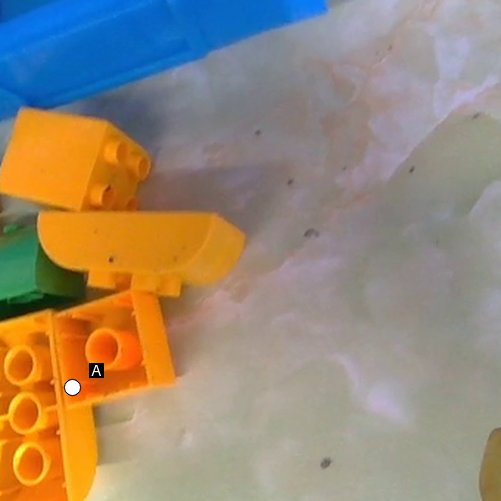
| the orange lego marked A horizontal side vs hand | left |
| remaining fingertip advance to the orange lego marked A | 8 cm |
